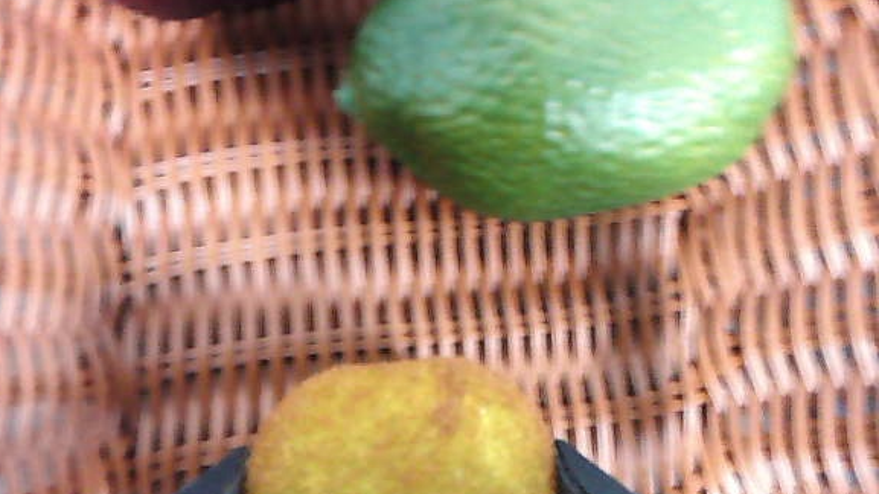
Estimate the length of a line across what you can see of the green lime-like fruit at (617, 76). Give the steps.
Actual size ≈ 8.1 cm
Edge pixels: (345, 76), (792, 76)
Apparent size = 792 − 345 = 447 px
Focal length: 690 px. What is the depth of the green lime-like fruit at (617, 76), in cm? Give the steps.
Distance = focal length × actual size / apparent size = 690 × 8.1 / 447 = 12.5 cm
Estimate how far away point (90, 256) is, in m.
0.148
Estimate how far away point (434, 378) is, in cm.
10.8
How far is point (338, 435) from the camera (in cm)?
10.1
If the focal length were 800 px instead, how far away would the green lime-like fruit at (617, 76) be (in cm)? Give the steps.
Distance = focal length × actual size / apparent size = 800 × 8.1 / 447 = 14.5 cm
